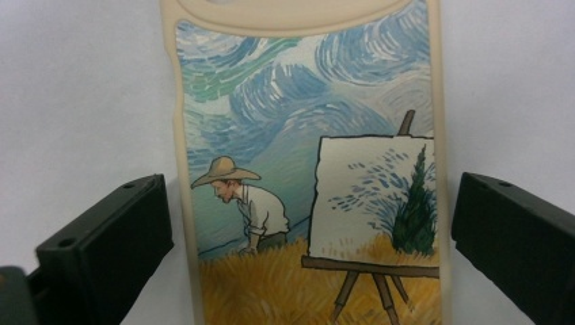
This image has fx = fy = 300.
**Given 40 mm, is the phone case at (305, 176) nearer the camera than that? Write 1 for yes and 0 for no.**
0

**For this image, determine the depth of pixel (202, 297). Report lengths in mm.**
about 94 mm

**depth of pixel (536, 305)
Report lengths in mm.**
about 63 mm

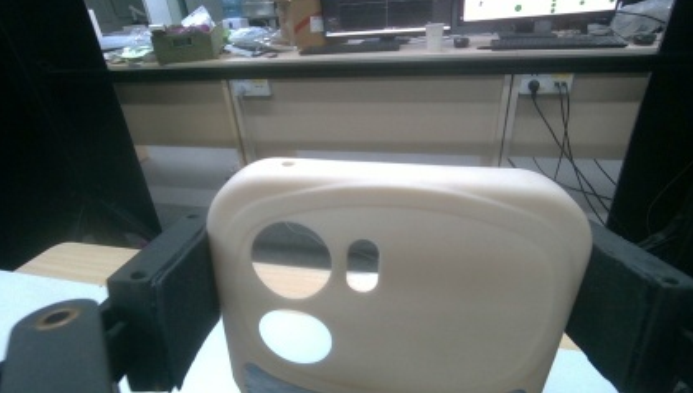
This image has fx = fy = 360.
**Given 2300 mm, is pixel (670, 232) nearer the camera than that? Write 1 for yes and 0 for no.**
1

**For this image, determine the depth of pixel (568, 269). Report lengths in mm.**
about 71 mm

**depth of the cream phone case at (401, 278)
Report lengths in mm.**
about 76 mm

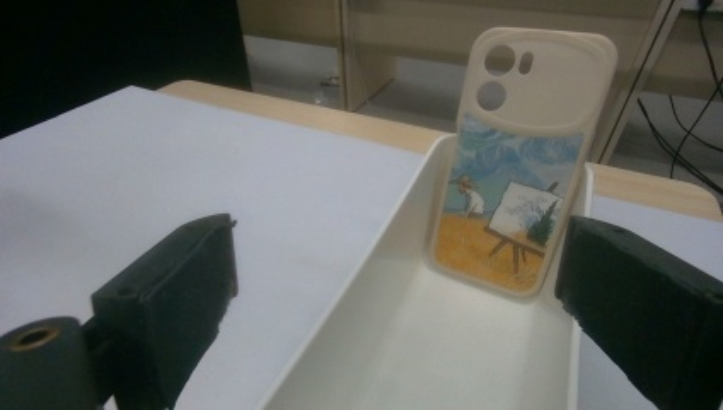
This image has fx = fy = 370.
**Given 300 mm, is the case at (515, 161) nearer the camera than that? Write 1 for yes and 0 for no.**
1

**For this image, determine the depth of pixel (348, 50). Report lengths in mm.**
about 1744 mm

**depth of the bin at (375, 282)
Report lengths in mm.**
about 201 mm

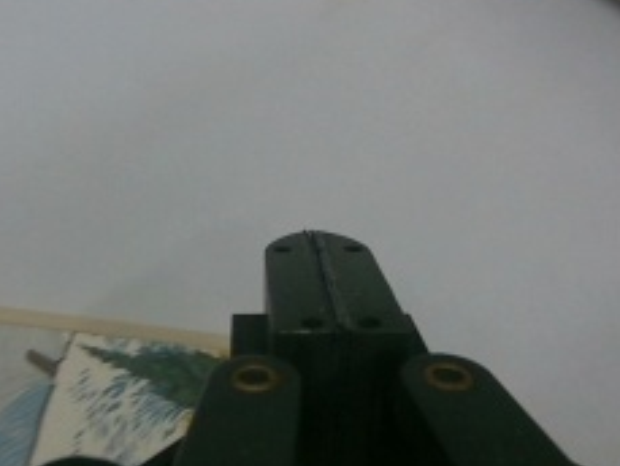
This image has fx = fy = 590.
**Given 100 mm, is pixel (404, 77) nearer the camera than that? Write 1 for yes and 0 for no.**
0

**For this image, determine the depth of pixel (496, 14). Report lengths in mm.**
about 224 mm

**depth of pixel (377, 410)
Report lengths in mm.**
about 75 mm

